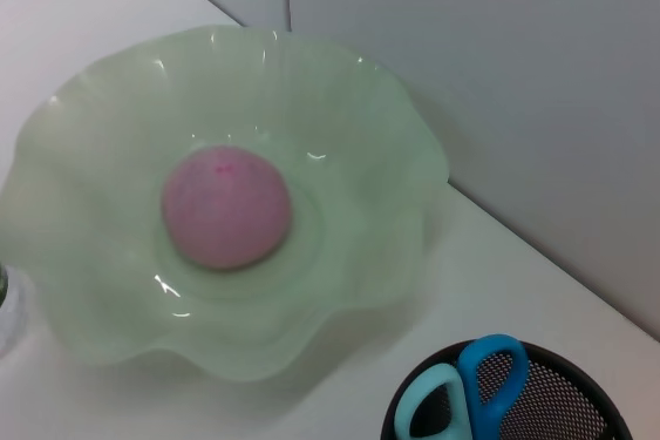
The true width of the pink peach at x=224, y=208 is 6 centimeters.
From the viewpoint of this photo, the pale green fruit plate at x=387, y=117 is 40 centimeters away.
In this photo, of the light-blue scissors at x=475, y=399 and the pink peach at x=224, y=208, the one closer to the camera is the light-blue scissors.
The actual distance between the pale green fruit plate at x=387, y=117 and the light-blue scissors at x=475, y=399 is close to 20 centimeters.
